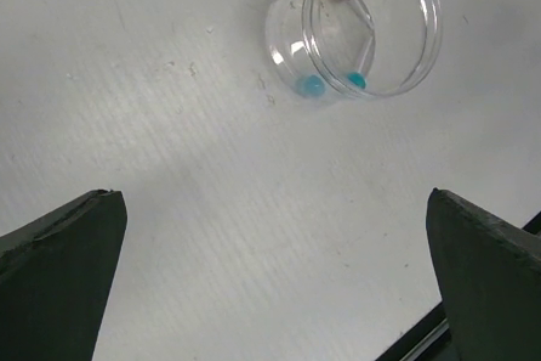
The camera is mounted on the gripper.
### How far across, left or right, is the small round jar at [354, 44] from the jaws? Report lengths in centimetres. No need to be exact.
Estimate: 5 centimetres right.

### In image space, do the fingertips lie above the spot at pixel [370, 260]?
Yes.

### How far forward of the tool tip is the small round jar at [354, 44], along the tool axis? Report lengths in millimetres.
It's 186 millimetres.

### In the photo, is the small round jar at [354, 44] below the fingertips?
No.

